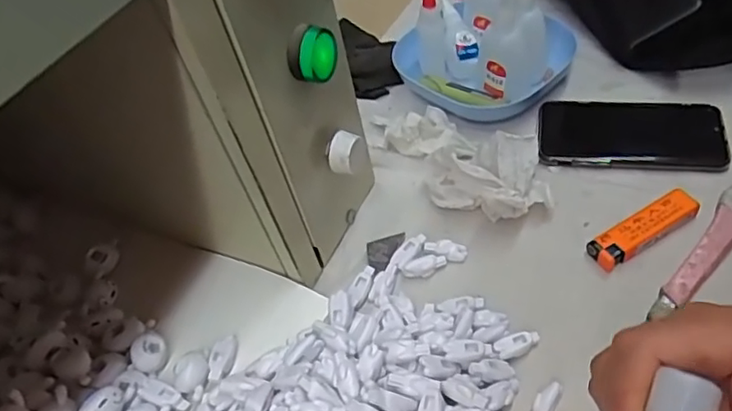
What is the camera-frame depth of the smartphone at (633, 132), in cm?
46.2
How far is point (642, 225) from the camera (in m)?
0.40
